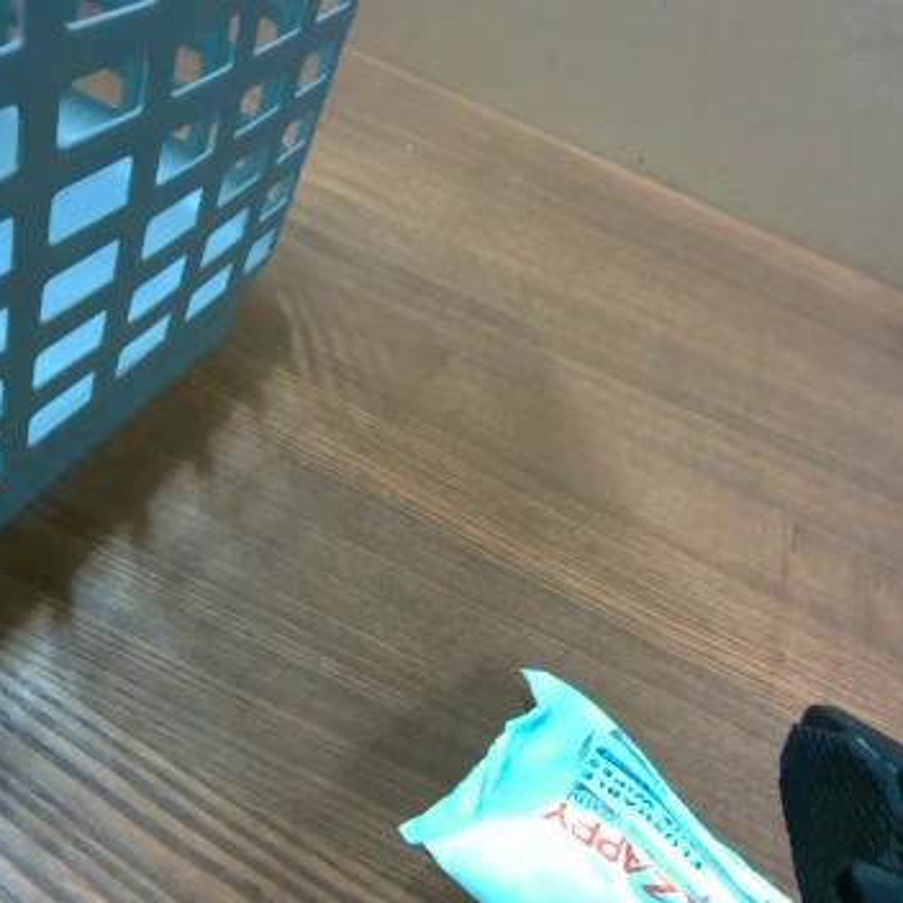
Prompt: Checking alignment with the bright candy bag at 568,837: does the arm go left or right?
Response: Right for the bright candy bag at 568,837.

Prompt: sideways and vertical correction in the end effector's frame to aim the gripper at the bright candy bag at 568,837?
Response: It's 0.048 m to the right and 0.088 m down.

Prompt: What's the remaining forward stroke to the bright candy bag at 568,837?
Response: Roughly 0.062 m ahead of the tips.

